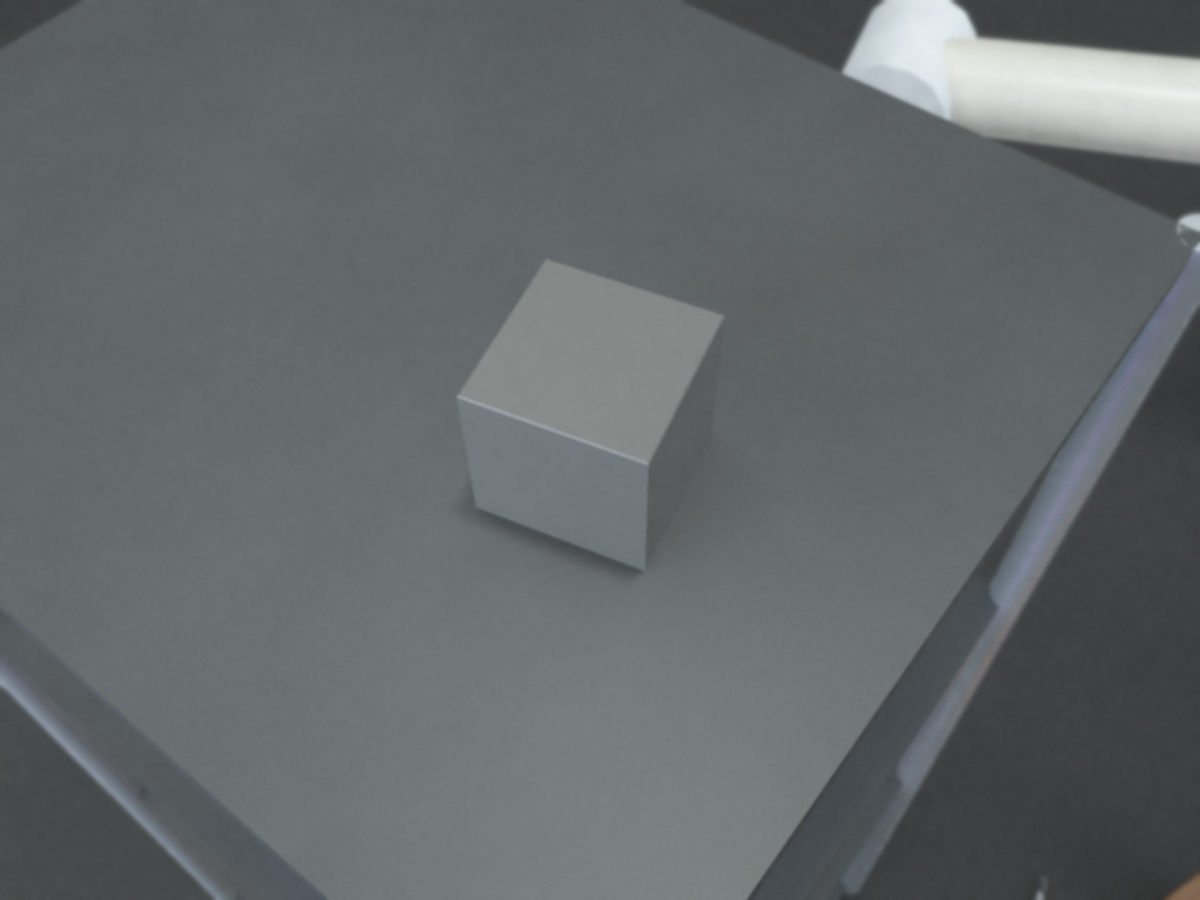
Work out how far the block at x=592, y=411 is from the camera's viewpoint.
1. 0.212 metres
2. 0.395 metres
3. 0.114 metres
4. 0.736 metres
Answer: 1
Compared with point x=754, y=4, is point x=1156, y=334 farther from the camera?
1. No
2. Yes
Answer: 1
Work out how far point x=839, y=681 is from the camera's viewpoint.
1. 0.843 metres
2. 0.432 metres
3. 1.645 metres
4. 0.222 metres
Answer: 4
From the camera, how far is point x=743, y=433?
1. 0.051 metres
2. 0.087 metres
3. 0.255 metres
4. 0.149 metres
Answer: 3
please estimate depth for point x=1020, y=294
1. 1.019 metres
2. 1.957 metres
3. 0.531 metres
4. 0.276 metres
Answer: 4
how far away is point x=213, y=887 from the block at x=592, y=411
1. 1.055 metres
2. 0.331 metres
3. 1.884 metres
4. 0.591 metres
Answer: 4
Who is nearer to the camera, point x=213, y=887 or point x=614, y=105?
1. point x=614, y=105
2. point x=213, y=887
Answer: 1
